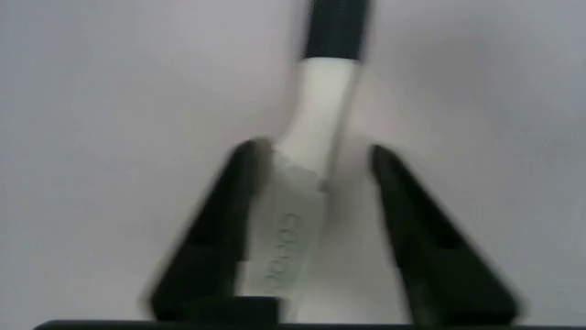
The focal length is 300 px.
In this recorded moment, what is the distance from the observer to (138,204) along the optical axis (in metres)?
0.153

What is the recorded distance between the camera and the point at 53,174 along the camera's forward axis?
14.9 cm

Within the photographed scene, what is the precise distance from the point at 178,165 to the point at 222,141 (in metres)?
0.026

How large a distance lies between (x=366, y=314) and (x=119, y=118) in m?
0.168

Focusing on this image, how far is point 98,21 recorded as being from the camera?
0.139 m

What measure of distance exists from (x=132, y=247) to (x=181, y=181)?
46 millimetres

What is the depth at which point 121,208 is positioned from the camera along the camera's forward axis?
15.3cm

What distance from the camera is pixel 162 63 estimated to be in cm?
14.3

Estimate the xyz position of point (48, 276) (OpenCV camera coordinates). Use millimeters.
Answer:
(-129, 60, 158)

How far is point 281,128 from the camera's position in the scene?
0.493ft

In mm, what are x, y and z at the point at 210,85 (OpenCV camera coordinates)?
(-40, -38, 145)

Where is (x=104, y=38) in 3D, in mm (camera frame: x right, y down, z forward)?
(-88, -59, 140)

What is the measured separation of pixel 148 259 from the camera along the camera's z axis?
159mm

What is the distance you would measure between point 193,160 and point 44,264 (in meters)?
0.098

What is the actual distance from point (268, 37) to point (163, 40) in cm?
5.0

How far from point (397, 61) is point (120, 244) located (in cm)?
16.6

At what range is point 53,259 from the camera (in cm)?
15.7

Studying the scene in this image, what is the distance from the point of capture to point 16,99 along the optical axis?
143mm
